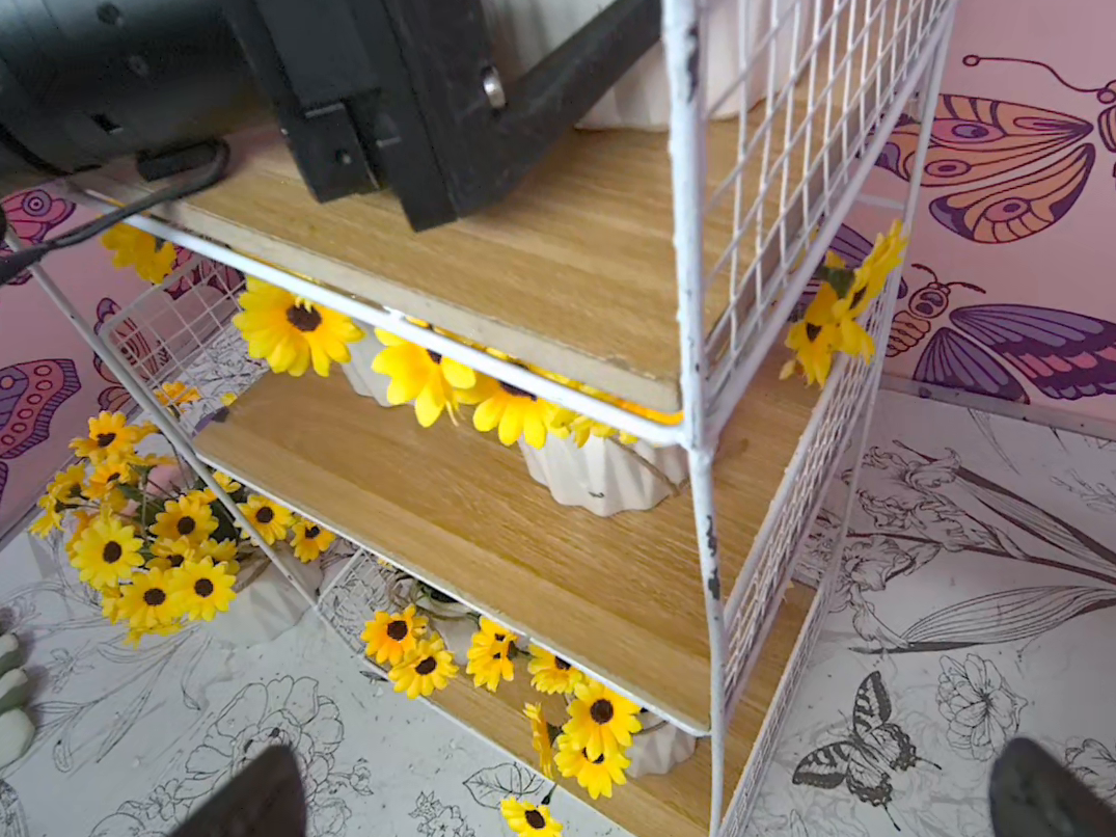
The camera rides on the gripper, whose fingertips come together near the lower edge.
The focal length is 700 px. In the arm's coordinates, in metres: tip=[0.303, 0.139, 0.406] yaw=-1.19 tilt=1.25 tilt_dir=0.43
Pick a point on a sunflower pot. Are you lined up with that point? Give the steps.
Sunflower pot: at (610, 478)
Spot straight below the gripper: below the image
Gap right in the image: about -0.030 m
Gap up in the image: about 0.137 m
Image right, in the arm's axes = (cos(yaw), sin(yaw)) = (cos(-1.19), sin(-1.19)) = (0.372, -0.928)
Image up, in the arm's axes = (-sin(yaw), cos(yaw)) = (0.928, 0.372)
Move = gap right * image right + gap up * image up = -0.030 * (0.372, -0.928) + 0.137 * (0.928, 0.372) = (0.116, 0.079) m
Target = tip + move = (0.303, 0.139) + (0.116, 0.079) = (0.419, 0.218) m
Distance to move = sqrt(0.116^2 + 0.079^2) = 0.140 m
Lined up (within 0.02 m)? 0.140 >= 0.02, so no
